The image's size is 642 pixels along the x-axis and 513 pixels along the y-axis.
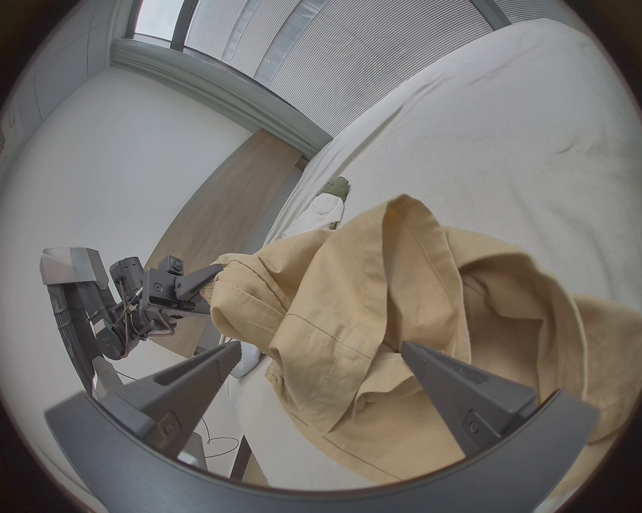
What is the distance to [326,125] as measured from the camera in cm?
107.6

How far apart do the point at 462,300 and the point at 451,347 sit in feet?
0.089

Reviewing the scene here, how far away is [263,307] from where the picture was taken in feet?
0.491

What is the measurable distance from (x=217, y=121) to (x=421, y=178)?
1.507m

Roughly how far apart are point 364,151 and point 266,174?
79.5 cm

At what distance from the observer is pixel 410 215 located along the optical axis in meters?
0.102

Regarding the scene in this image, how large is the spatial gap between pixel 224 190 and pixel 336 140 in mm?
716

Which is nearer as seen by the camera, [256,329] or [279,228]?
[256,329]

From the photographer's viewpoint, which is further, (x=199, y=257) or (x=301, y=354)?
(x=199, y=257)

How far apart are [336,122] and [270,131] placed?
491 millimetres

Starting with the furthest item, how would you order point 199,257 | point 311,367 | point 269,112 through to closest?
point 269,112
point 199,257
point 311,367

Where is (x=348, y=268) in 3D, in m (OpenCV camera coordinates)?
(0.020, 0.008, 0.120)

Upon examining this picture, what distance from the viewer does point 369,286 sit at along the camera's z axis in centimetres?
10.7

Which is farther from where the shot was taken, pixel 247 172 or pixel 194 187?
pixel 247 172

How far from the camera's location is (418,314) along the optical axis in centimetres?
9.2

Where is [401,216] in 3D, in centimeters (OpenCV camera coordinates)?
(5.3, -2.6, 10.5)

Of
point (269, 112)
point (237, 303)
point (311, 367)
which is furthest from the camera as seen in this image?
point (269, 112)

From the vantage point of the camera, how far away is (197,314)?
0.198 m

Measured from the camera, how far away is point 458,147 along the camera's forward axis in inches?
7.00

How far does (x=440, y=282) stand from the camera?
0.087 meters

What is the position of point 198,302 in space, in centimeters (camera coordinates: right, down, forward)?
(-16.2, 6.0, 19.7)

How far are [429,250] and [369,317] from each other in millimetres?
55

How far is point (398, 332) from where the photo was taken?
0.098 meters
